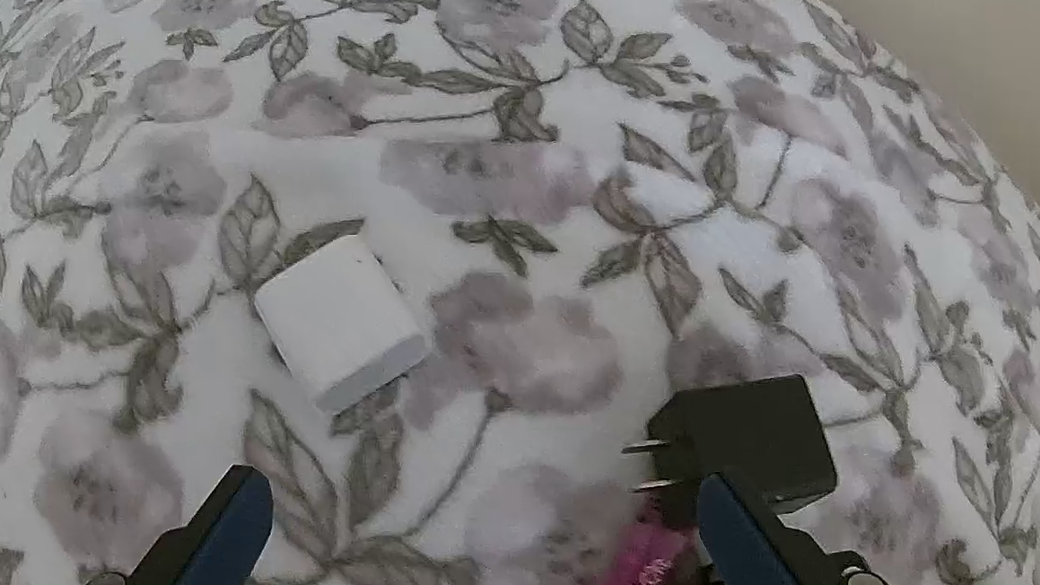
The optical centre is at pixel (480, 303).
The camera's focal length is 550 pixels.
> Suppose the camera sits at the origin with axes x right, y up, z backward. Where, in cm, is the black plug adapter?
7.5, -3.4, -14.1
